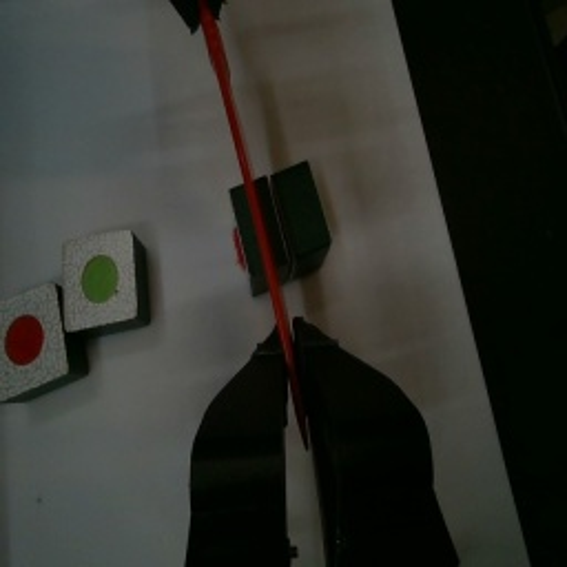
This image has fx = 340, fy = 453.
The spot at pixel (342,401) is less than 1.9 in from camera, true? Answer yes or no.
No
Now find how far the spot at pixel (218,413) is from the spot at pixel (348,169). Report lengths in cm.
Somewhere around 16.3 cm.
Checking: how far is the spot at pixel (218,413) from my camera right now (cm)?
It's about 8.1 cm away.
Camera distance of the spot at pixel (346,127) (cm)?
The camera is 21.8 cm from the spot at pixel (346,127).
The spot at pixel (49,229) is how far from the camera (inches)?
Estimated at 7.9 in.
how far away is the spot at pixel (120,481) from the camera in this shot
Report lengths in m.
Its depth is about 0.179 m.
